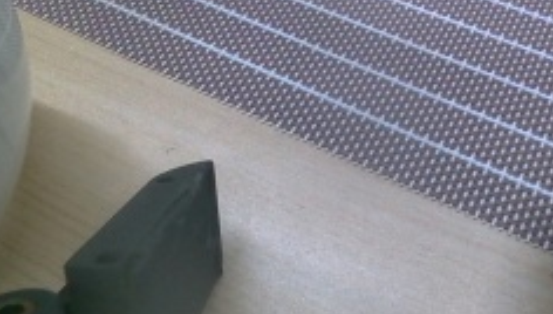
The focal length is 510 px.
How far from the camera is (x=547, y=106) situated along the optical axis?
0.116m

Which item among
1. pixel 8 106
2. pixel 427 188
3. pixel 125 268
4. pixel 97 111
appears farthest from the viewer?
pixel 97 111

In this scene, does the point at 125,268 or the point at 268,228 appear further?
the point at 268,228

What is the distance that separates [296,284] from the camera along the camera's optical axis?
103mm

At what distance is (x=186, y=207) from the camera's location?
3.07 inches

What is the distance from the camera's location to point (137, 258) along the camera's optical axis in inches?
2.57

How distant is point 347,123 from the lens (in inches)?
4.74

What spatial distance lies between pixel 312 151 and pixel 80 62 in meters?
0.067

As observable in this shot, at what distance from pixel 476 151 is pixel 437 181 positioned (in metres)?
0.013

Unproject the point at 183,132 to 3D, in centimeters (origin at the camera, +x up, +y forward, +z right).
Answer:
(0.6, 12.5, -2.1)

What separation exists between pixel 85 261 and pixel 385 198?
6.5 cm

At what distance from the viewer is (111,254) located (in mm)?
67

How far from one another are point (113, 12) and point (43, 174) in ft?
0.165

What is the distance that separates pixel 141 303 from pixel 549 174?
8.9 cm

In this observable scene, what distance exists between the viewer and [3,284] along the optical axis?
4.44 inches

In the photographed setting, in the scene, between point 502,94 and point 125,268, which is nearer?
point 125,268

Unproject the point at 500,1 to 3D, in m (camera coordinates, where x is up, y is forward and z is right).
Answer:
(0.043, 0.134, 0.062)

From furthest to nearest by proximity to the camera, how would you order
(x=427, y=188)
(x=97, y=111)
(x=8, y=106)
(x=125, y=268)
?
1. (x=97, y=111)
2. (x=427, y=188)
3. (x=8, y=106)
4. (x=125, y=268)

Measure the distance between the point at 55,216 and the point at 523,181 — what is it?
4.09 inches

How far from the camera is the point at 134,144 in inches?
4.95

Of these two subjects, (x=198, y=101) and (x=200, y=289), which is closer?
(x=200, y=289)

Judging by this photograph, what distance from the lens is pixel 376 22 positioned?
0.444 ft

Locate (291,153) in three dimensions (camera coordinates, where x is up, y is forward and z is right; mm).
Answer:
(1, 119, 4)
